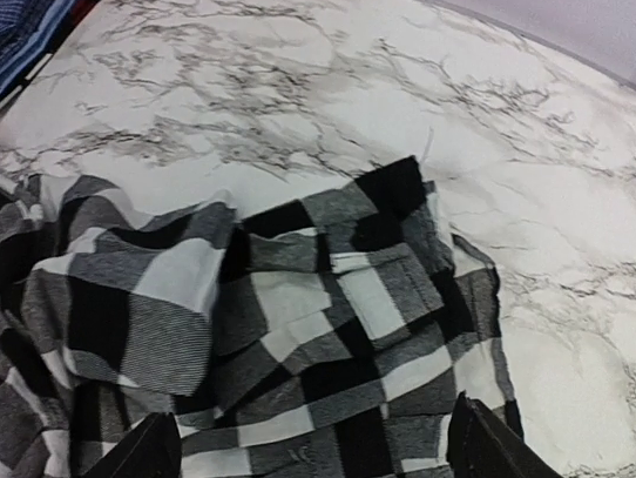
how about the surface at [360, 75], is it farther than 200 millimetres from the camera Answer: Yes.
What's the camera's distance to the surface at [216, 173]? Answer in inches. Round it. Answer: About 10 inches from the camera.
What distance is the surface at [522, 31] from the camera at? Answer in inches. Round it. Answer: 12 inches.
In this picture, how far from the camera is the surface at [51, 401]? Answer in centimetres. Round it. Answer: Estimated at 17 centimetres.
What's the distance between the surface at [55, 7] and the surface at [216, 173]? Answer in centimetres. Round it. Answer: Estimated: 26 centimetres.
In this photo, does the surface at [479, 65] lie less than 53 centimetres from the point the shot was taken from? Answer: Yes.
